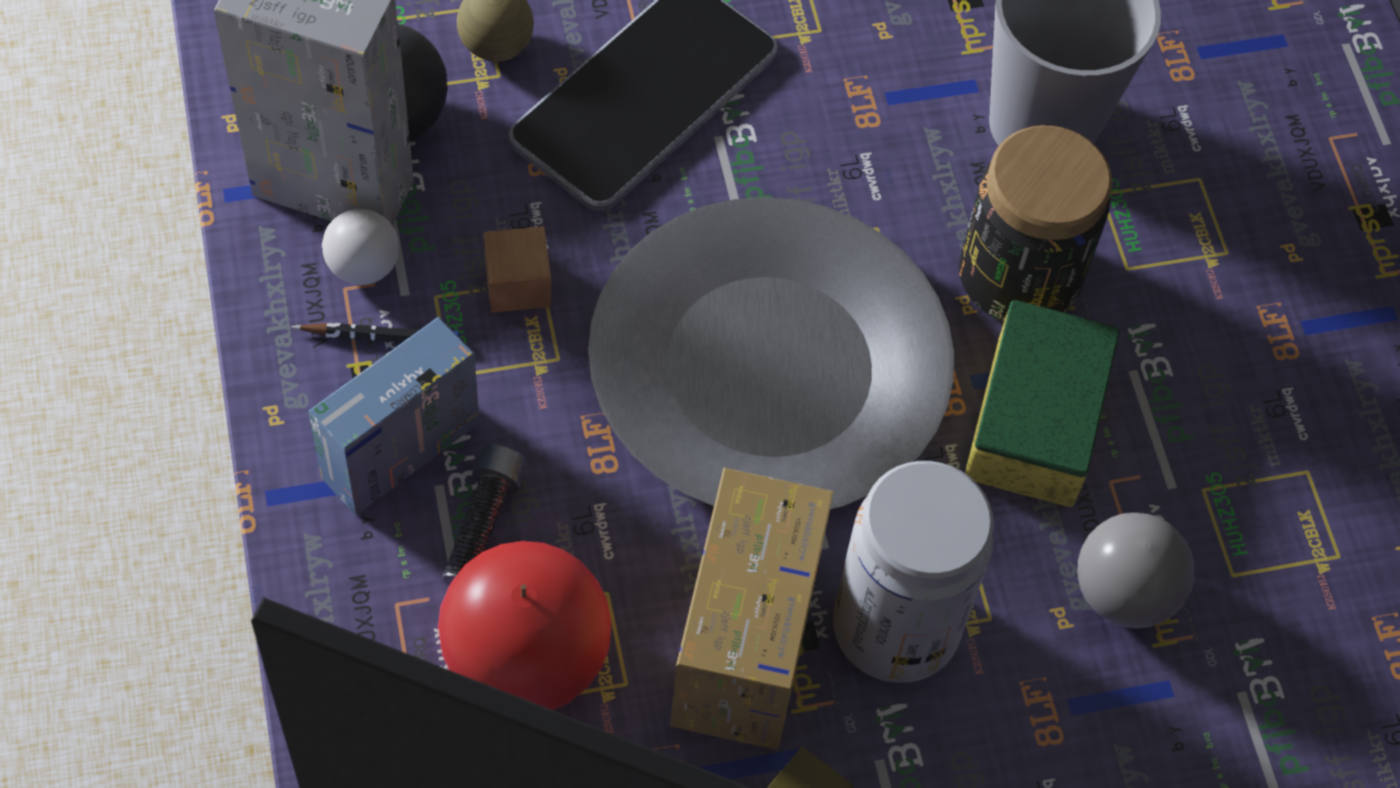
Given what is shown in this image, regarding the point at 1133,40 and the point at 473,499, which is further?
the point at 1133,40

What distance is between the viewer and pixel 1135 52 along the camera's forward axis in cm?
127.8

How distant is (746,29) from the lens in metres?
1.356

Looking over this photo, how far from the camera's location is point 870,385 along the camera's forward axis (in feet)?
4.113

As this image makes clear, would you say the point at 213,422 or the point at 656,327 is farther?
the point at 213,422

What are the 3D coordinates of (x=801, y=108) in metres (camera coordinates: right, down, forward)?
(0.057, -0.160, 1.341)

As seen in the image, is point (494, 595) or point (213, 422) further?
point (213, 422)

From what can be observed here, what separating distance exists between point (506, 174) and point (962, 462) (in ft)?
0.971

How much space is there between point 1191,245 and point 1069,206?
0.140 meters

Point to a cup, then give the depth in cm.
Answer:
(1069, 46), 132.9 cm

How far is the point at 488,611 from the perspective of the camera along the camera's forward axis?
110.7 cm

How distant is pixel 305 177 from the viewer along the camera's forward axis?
1.260m

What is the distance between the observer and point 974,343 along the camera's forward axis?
1274mm

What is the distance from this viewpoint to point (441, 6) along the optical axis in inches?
53.67

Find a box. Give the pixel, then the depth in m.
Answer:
[319,102], 1.193 m

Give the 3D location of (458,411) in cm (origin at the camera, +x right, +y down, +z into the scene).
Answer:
(-12.2, 0.9, 120.6)

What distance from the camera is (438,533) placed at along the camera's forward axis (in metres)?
1.205

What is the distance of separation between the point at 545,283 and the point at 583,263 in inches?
1.70

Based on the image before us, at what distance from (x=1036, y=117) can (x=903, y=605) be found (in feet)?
1.050
